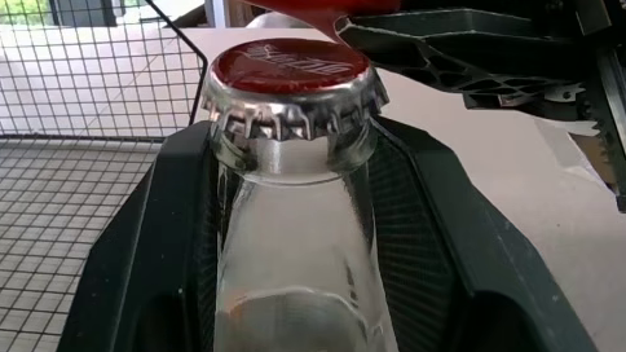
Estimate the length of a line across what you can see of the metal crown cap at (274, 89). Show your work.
True span ≈ 3.0 cm
Opposite edges: (203, 89), (383, 89)
Span in pixels = 383 - 203 = 180 px
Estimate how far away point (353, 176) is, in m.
0.080
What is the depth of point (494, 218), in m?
0.065
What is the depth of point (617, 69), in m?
0.134
